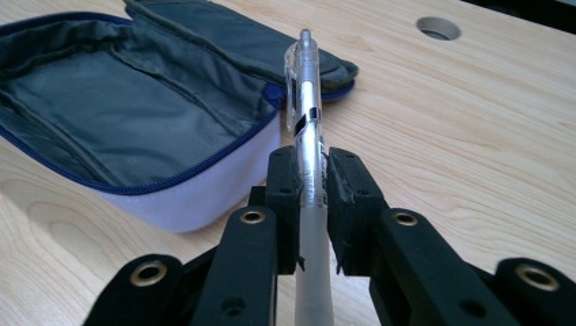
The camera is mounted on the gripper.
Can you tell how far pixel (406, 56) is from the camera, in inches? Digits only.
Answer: 11.4
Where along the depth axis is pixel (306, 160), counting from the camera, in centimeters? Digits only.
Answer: 10.0
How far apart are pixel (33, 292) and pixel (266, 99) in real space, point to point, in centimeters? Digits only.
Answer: 17.0
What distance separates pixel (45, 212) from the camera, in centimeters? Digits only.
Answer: 18.0
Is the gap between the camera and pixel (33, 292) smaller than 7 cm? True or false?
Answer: False
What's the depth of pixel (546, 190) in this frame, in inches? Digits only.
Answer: 8.1
